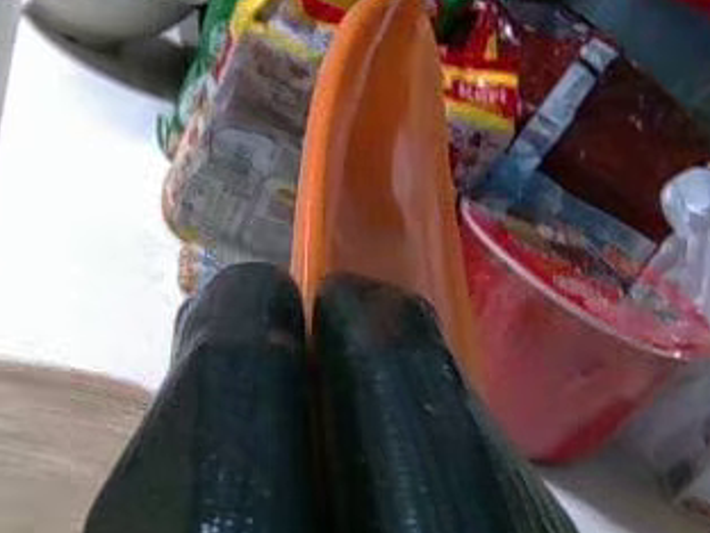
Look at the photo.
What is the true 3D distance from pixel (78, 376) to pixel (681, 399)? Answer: about 296 mm
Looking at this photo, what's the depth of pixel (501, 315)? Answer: about 443 mm
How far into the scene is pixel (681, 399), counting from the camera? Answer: about 479 mm
